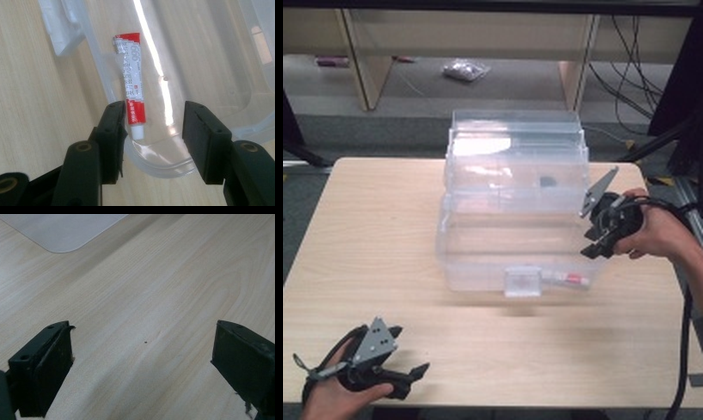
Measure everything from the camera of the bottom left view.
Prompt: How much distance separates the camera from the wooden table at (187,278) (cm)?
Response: 18.4cm

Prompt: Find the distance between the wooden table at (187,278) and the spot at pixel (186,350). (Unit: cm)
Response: 7.5cm

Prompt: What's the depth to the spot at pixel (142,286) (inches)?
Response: 7.0in

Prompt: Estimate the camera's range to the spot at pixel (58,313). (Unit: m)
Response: 0.159m

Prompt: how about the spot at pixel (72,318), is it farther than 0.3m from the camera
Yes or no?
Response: no

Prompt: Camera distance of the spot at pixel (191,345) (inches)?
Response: 5.8in

